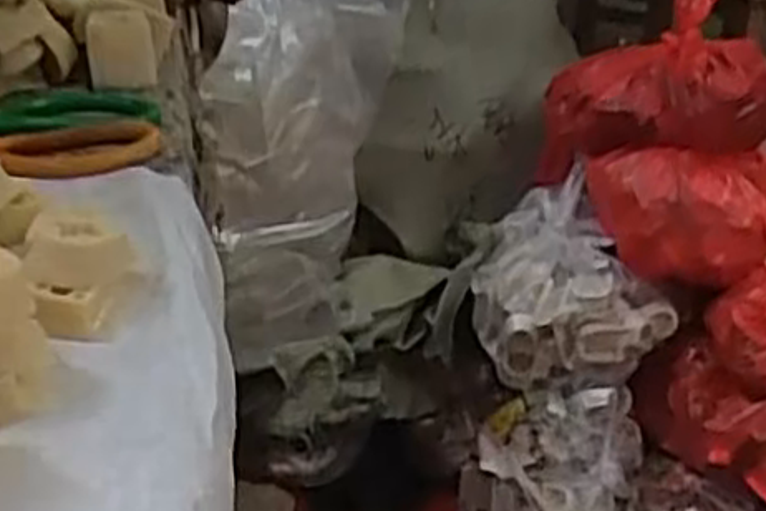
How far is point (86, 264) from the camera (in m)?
0.456
